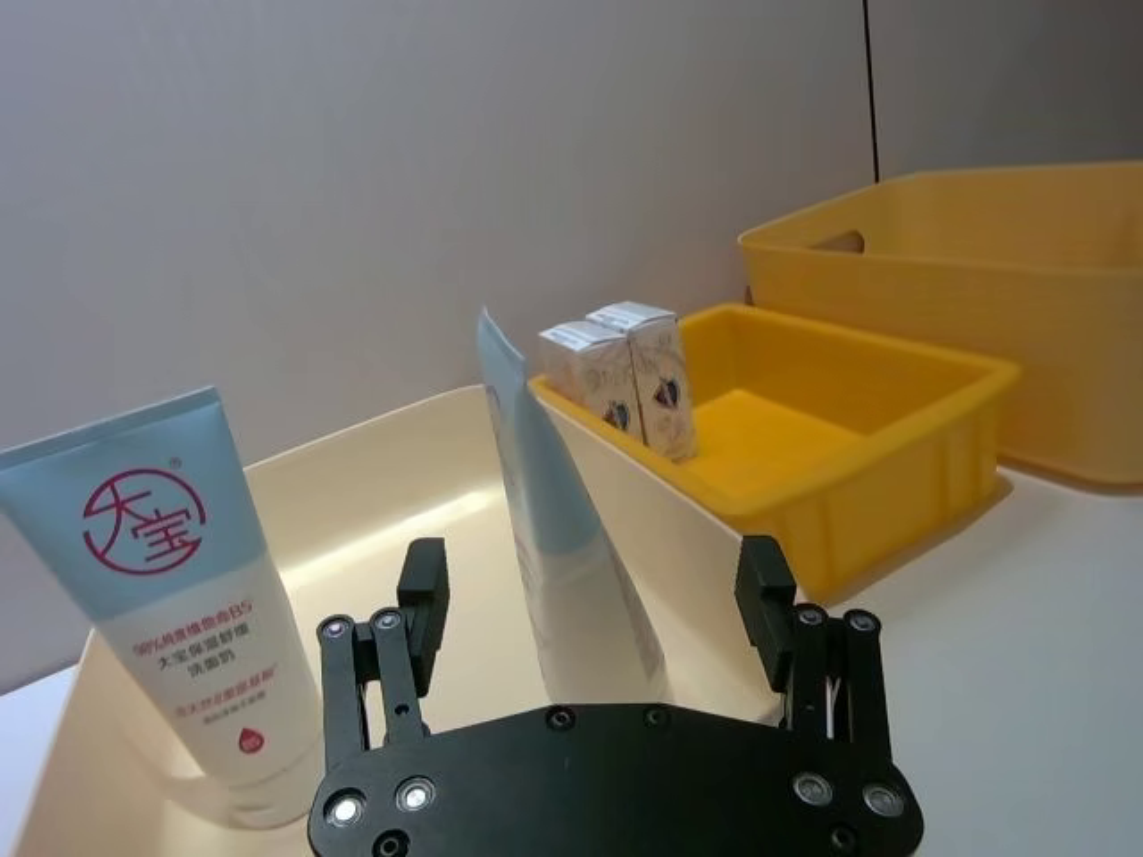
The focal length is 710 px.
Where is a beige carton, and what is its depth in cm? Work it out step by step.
Location: (649, 329)
Edge pixels: (625, 303), (695, 451)
Size in pixels = √((695 - 625)² + (451 - 303)²) = 164 px
Physical size ≈ 10.9 cm
Distance from the camera = focal length · physical size / size in pixels = 710 · 10.9 / 164 = 47.2 cm
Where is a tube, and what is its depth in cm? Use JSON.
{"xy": [133, 504], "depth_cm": 24.4}
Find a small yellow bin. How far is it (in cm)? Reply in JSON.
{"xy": [883, 456], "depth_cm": 30.3}
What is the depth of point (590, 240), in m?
0.497
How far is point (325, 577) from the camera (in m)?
0.458
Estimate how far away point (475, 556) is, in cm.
43.9
